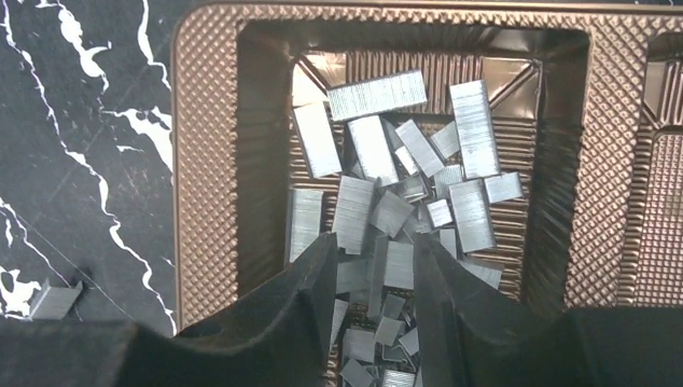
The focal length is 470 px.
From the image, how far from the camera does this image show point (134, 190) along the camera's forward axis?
201 mm

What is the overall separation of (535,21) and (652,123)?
7.2 cm

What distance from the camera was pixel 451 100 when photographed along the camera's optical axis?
162 millimetres

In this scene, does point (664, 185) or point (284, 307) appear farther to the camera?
point (664, 185)

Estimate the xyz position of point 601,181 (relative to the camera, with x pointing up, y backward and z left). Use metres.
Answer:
(0.003, -0.119, -0.070)

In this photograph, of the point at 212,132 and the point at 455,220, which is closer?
the point at 212,132

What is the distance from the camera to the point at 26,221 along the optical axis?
0.698 feet

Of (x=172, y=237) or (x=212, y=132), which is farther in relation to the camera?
(x=172, y=237)

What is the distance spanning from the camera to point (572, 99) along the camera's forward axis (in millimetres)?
125

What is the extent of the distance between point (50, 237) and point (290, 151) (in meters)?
0.117

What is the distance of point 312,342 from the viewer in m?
0.097

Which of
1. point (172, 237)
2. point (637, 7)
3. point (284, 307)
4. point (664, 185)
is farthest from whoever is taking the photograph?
point (172, 237)

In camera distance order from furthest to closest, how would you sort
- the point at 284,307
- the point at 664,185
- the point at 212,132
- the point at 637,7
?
the point at 664,185, the point at 212,132, the point at 637,7, the point at 284,307

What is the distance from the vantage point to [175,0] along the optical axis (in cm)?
18.2

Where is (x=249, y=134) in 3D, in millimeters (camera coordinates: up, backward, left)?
(18, -145, 28)

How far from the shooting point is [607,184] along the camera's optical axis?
0.119 m

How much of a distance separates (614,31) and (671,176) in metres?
0.076

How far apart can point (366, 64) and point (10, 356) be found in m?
0.146

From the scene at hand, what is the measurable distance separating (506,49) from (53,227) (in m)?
0.199

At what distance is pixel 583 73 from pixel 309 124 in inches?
3.68

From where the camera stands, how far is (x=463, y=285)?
9.6 cm

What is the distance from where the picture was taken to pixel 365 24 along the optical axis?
129 millimetres

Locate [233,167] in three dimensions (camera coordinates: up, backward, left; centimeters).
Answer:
(0.8, -13.9, 3.1)
